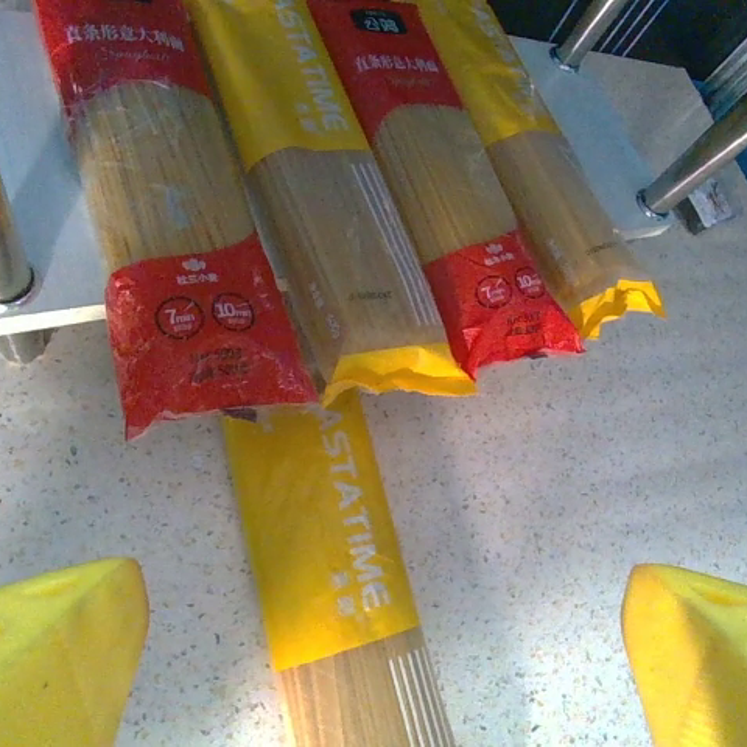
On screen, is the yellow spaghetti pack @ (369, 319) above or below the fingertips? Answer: Above.
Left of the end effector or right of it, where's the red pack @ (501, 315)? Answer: right
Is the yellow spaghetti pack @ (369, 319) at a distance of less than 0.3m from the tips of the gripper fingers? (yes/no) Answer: Yes.
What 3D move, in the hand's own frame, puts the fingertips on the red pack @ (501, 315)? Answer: 0.065m to the right, 0.053m down, 0.253m forward.
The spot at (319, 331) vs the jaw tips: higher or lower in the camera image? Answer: Higher.
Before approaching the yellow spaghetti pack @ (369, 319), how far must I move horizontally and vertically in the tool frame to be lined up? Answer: 0.008m to the left, 0.043m down.
